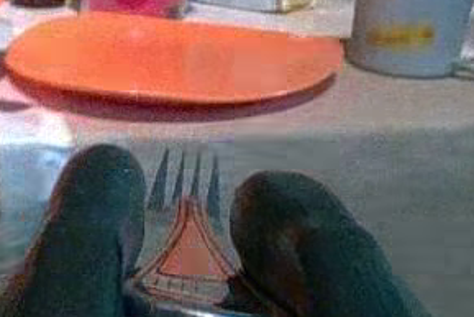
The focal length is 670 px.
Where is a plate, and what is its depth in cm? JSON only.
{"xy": [291, 68], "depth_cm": 42.1}
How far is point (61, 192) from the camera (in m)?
0.090
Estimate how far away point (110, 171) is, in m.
0.095
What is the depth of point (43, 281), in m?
0.069
